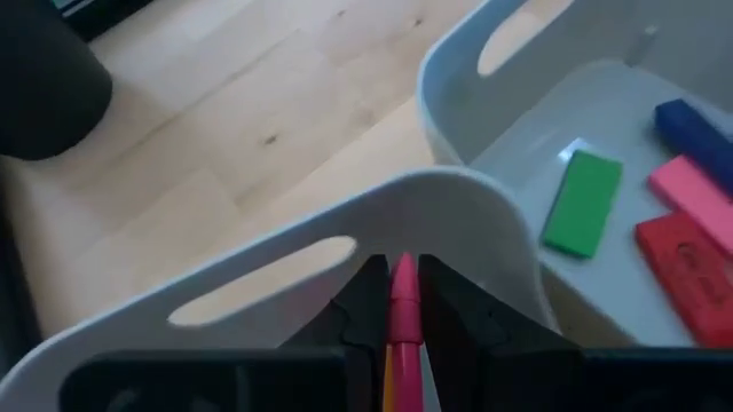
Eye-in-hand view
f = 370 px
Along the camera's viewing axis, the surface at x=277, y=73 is 21.9cm out.
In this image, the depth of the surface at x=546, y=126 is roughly 17.4cm.
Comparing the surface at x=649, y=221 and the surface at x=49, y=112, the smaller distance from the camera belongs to the surface at x=649, y=221.
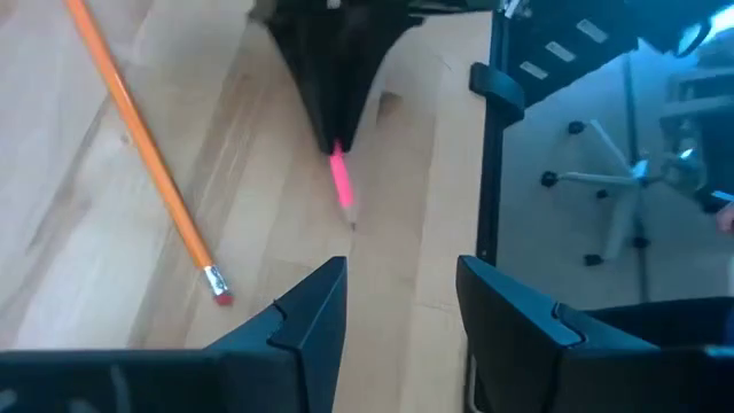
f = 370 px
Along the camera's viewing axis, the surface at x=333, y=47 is 17.9cm out.
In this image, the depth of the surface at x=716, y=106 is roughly 113.3cm.
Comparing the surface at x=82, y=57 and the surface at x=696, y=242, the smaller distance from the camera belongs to the surface at x=82, y=57.
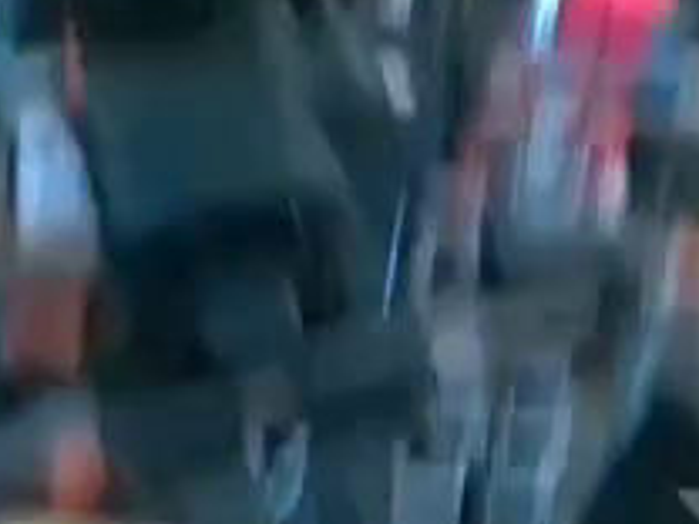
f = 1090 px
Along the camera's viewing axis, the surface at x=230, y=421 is 23.1cm out.
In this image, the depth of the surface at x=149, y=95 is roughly 22.3cm.
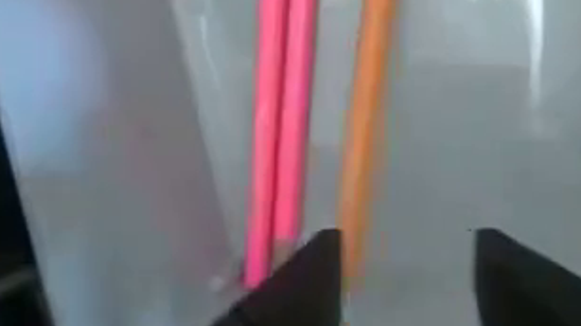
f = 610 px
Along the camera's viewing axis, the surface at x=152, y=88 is 17.6cm out.
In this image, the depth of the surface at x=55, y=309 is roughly 12.7cm.
